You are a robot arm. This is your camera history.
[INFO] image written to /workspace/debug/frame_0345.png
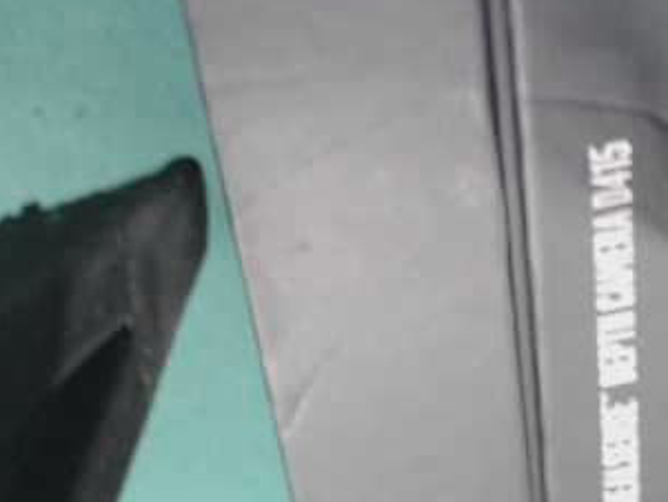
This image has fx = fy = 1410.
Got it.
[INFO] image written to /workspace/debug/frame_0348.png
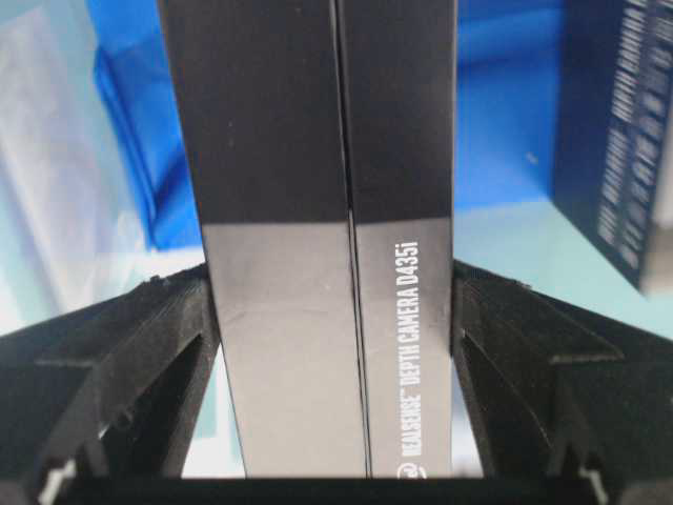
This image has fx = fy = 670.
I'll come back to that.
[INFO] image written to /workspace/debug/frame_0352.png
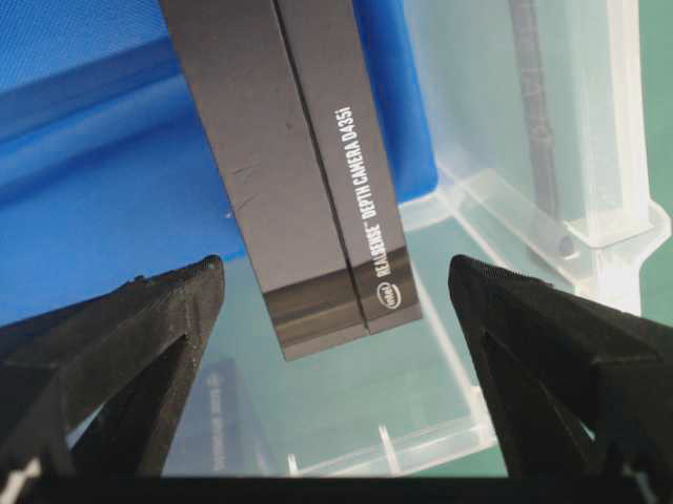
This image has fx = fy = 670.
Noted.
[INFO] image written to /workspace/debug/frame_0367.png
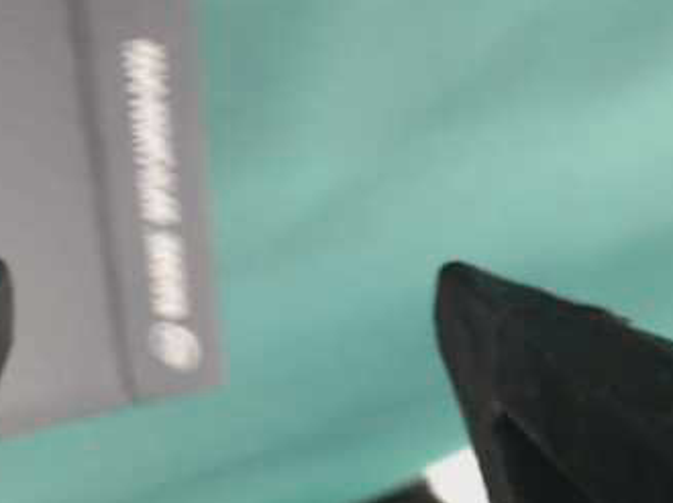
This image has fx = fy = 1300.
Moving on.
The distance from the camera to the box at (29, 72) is 8.8 inches.
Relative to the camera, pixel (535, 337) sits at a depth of 5.1 inches.
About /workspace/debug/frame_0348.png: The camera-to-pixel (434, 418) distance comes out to 6.3 inches.
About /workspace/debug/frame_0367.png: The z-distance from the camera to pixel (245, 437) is 16.0 inches.
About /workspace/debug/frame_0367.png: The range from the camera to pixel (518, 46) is 14.6 inches.
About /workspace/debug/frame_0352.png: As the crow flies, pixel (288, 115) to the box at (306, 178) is 0.8 inches.
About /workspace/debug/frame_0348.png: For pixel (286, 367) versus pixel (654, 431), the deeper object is pixel (286, 367).
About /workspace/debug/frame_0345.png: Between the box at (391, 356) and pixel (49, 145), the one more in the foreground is the box at (391, 356).
